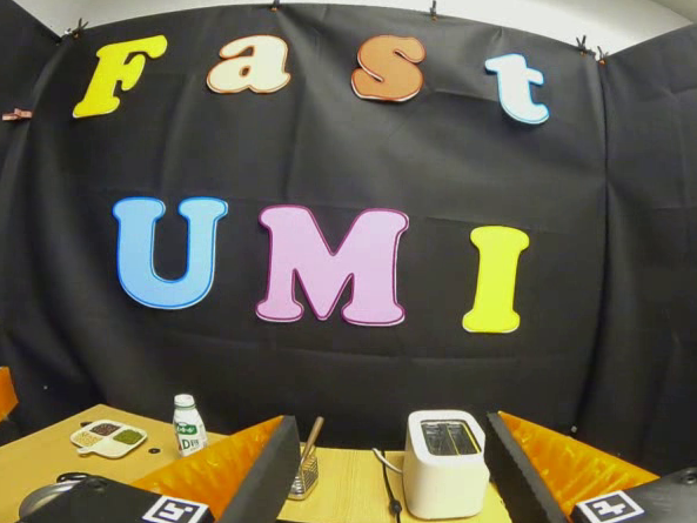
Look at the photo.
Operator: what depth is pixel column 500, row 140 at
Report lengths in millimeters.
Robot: about 956 mm
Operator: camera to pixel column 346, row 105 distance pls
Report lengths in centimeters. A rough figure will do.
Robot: about 97 cm
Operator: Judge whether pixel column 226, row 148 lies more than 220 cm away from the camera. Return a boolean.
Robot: false
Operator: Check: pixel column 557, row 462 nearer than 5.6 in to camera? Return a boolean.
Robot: true
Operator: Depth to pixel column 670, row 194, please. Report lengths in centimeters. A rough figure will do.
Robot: about 74 cm
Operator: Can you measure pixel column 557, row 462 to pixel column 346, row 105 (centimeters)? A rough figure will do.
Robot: about 104 cm
